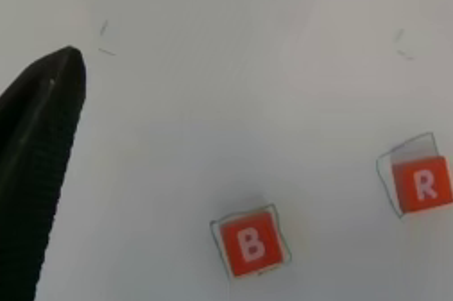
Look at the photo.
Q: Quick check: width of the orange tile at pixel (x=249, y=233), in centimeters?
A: roughly 3.2 centimeters
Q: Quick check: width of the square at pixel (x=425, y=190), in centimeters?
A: roughly 3.3 centimeters
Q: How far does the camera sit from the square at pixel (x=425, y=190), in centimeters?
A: It's 34.9 centimeters away.
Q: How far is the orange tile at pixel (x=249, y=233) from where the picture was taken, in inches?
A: Maybe 12.9 inches.
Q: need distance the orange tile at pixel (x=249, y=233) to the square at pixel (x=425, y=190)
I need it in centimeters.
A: I'd say 11.0 centimeters.
